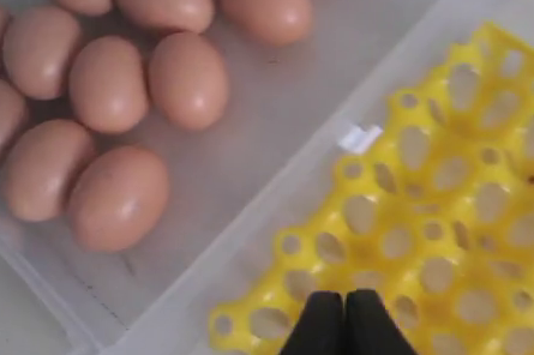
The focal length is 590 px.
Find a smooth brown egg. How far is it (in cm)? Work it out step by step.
Pixel: (42, 38)
Edges: (23, 92), (54, 7)
Span in pixels = √((54 - 23)² + (92 - 7)²) = 90 px
Physical span ≈ 5.1 cm
Distance from the camera = focal length · physical span / span in pixels = 590 · 5.1 / 90 = 33.4 cm
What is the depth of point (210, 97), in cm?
30.9
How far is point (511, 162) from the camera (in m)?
0.301
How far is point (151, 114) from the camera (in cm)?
35.0
